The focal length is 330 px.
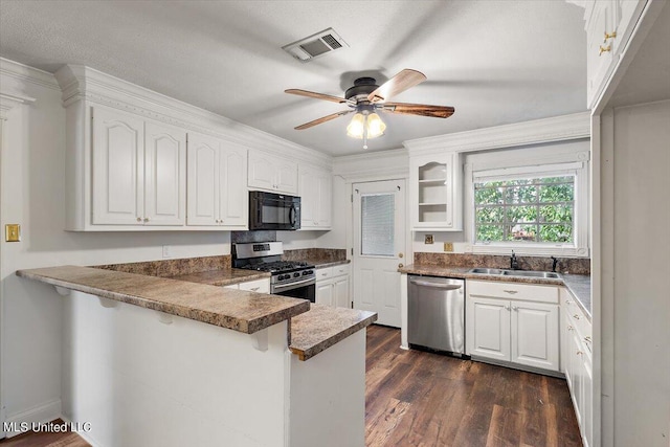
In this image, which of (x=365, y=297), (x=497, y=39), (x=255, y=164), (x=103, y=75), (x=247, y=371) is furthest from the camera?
(x=365, y=297)

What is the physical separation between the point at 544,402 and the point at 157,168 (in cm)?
351

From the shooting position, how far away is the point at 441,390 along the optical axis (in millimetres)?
2646

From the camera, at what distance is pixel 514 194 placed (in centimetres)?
363

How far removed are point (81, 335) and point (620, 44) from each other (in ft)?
9.78

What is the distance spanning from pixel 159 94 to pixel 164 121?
211mm

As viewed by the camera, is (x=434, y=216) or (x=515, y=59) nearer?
(x=515, y=59)

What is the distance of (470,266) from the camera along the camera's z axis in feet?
12.4

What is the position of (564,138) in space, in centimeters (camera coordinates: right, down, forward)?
(223, -82, 317)

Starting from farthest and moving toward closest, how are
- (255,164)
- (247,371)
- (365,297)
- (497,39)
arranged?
(365,297)
(255,164)
(497,39)
(247,371)

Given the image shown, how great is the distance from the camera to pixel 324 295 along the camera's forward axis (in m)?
4.13

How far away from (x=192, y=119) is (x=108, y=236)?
118 cm

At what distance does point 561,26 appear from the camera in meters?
1.70

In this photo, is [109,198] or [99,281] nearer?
[99,281]

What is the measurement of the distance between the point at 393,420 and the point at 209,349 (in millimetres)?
1555

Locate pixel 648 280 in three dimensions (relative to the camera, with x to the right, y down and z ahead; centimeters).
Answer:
(139, 25, 145)

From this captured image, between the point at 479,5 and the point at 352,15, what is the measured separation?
61 centimetres

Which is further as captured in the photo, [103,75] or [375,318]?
[103,75]

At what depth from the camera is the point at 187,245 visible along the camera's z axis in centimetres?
316

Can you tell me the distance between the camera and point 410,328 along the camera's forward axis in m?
3.56

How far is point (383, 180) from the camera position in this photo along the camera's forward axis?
14.8ft

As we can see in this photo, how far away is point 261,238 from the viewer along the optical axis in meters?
3.97

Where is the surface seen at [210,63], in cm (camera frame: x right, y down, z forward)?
(-80, -103, 210)
